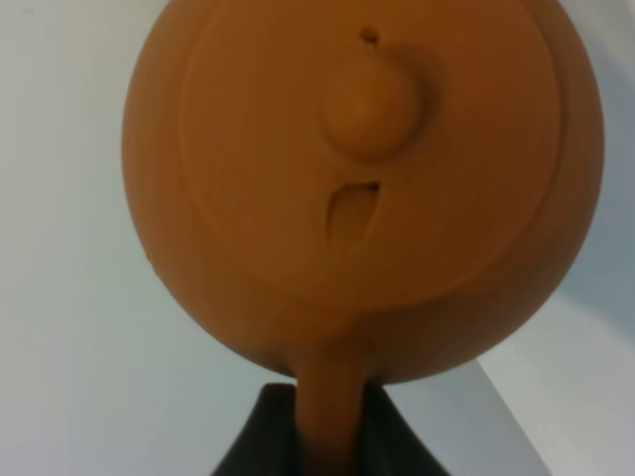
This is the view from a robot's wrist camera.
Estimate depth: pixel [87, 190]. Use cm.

The estimated depth of pixel [87, 190] from the camera is 29.5 cm.

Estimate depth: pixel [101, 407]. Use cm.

The estimated depth of pixel [101, 407] from the camera is 30.9 cm.

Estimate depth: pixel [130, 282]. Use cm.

The estimated depth of pixel [130, 282] from the camera is 30.0 cm.

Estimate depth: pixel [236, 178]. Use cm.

The estimated depth of pixel [236, 178] from the camera is 10.0 cm.

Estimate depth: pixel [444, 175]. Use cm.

The estimated depth of pixel [444, 175] from the camera is 10.2 cm.

